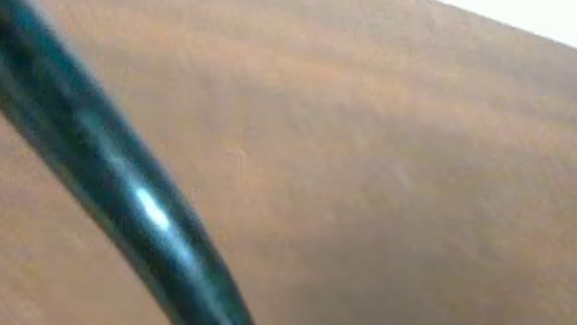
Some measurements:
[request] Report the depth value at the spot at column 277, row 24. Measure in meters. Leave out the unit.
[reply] 0.441
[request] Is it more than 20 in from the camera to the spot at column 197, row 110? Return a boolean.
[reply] False
